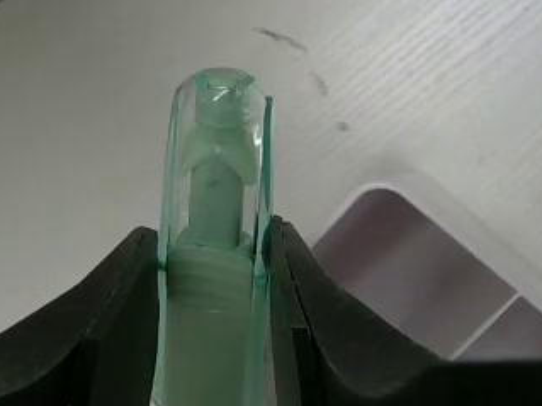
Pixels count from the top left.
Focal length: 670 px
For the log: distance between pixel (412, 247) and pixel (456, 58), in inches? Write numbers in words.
Three inches.

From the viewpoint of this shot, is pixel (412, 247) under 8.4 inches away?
No.

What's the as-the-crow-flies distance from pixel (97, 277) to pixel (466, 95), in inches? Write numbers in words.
Nine inches.

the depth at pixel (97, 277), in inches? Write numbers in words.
Four inches.

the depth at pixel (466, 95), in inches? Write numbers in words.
Eleven inches.

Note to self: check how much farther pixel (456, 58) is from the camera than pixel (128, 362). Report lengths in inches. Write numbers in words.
Seven inches.

